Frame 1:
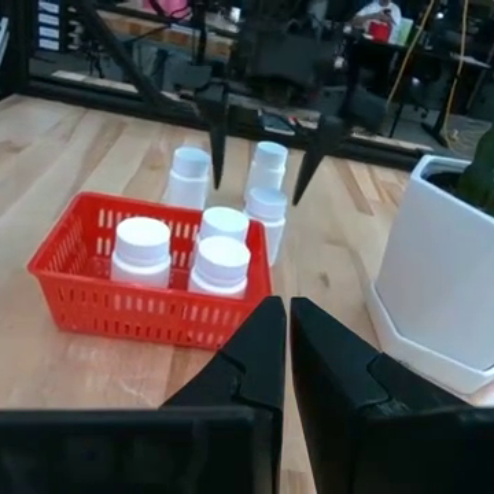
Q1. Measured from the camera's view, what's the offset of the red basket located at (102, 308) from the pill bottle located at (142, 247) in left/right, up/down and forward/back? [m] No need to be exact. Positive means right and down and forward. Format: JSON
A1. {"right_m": -0.03, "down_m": 0.04, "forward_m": 0.01}

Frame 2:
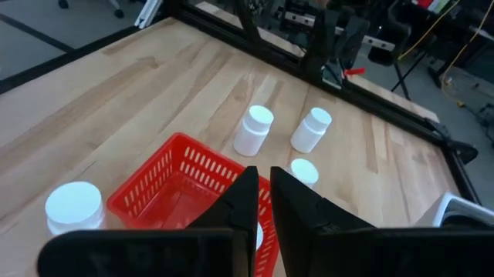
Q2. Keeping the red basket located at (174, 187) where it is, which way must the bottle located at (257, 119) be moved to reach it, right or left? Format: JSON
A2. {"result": "left"}

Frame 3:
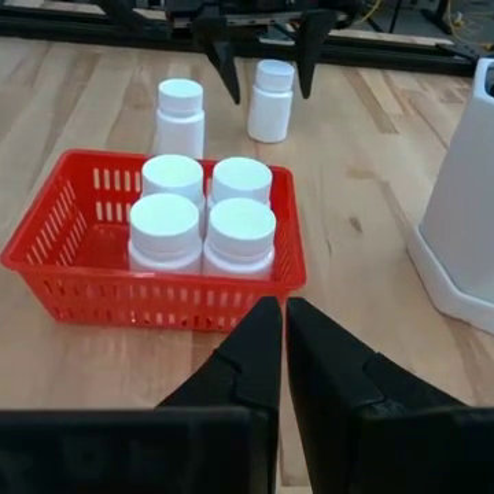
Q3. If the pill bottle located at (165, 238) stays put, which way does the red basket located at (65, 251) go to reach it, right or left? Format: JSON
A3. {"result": "right"}

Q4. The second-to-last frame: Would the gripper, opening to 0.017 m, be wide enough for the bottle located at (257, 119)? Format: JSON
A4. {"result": false}

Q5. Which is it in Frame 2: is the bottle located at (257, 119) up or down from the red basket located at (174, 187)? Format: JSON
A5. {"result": "up"}

